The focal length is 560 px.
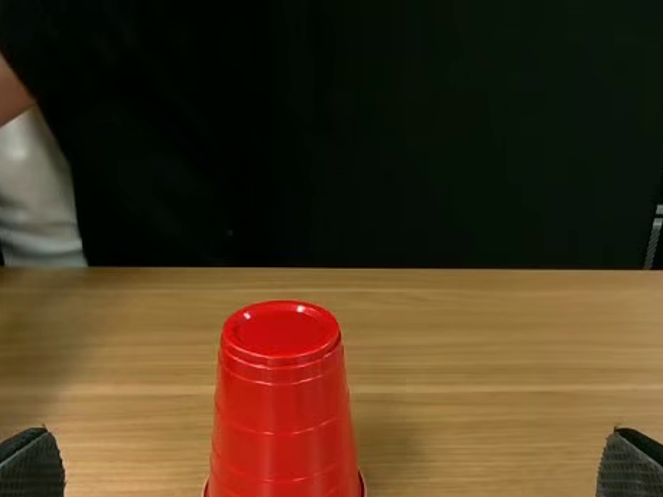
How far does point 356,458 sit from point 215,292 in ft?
1.015

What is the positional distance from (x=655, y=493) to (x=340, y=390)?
8.82 inches

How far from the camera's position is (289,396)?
272 mm

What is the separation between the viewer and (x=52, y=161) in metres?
0.629

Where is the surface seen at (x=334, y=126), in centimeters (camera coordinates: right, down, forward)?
(0.4, -17.6, 81.2)

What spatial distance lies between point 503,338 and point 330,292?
18.2 centimetres

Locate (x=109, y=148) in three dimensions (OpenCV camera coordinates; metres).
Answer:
(-0.243, -0.110, 0.610)

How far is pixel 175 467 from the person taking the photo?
1.160 ft

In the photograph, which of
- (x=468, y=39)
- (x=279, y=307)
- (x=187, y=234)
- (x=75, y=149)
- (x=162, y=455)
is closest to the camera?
(x=279, y=307)

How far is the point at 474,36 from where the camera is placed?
0.826 m

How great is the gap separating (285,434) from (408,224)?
65.6 cm

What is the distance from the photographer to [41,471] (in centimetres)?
8.9

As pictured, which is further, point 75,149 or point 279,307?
point 75,149

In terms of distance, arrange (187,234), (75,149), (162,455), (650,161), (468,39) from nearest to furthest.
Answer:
(162,455), (75,149), (187,234), (468,39), (650,161)

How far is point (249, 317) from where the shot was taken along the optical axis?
1.001 ft

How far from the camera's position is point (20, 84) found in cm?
45.8

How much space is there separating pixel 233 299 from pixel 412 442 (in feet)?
0.851

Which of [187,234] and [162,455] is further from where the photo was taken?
[187,234]

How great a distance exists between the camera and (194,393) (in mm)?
426

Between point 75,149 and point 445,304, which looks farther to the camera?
point 75,149

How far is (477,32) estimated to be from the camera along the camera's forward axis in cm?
82.6

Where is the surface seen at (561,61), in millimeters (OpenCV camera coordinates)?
(354, -289, 866)

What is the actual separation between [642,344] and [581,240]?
0.515m
